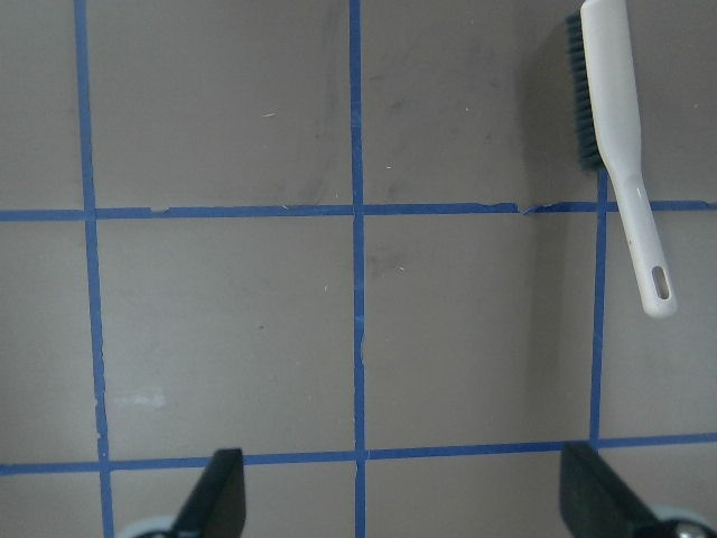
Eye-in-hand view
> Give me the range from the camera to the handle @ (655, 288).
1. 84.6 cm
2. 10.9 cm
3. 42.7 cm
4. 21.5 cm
3.
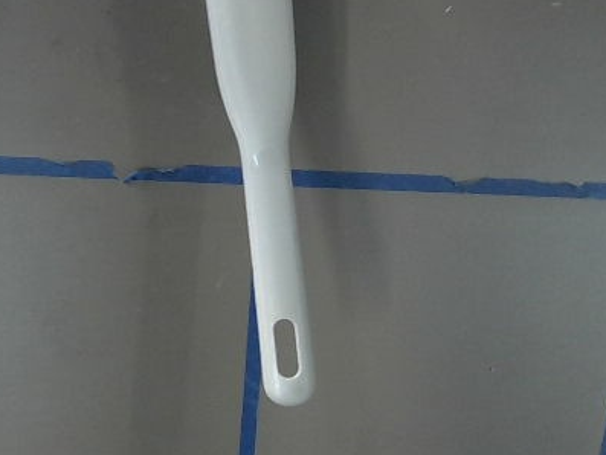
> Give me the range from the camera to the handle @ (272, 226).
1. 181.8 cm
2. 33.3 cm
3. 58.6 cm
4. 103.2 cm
2.
